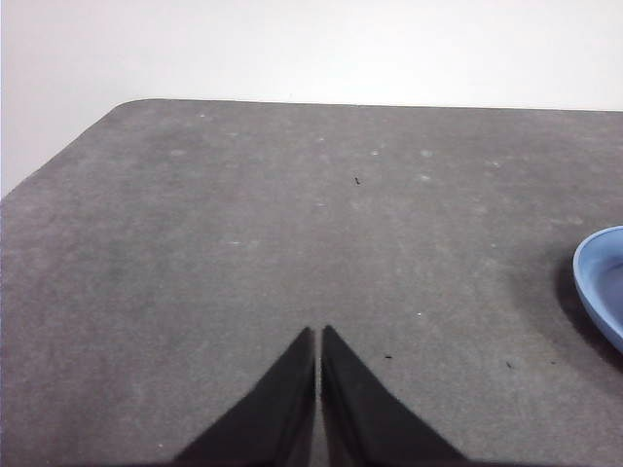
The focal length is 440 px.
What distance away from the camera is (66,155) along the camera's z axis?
510 mm

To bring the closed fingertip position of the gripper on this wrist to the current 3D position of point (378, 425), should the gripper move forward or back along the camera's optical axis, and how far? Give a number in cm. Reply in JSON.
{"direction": "back", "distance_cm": 4.8}

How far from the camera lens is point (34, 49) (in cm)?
64.3

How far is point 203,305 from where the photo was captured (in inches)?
11.98

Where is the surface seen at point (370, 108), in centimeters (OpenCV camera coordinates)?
(8.1, -19.8, 69.5)

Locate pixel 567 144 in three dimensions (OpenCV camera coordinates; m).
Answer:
(0.327, -0.118, 0.586)

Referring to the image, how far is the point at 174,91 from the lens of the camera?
2.246 feet

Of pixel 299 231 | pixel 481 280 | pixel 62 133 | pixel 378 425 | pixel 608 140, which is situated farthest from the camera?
pixel 62 133

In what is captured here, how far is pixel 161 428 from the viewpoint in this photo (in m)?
0.23

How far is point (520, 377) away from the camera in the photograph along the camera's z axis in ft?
0.86

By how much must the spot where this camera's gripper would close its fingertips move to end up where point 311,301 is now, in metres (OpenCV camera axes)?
(-0.007, 0.018, 0.189)

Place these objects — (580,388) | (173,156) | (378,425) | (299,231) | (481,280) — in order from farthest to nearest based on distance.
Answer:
(173,156) → (299,231) → (481,280) → (580,388) → (378,425)

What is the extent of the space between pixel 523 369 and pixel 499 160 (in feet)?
1.10

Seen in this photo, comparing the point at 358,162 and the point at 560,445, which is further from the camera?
the point at 358,162

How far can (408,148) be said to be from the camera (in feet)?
1.84

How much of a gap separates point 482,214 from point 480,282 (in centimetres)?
10.9

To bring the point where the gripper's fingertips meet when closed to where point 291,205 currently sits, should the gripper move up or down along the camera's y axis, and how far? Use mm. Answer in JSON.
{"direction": "up", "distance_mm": 57}

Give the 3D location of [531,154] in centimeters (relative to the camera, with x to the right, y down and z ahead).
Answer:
(26.5, -10.0, 55.6)

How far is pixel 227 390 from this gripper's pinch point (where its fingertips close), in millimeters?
147

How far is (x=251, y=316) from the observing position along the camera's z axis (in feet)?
0.97

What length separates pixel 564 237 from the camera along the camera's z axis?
393 millimetres

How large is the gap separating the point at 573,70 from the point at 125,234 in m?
0.68

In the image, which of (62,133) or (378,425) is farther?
(62,133)

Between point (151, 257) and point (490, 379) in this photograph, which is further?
point (151, 257)

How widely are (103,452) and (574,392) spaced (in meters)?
0.25

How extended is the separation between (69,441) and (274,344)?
117 millimetres

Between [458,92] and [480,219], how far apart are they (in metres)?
0.36
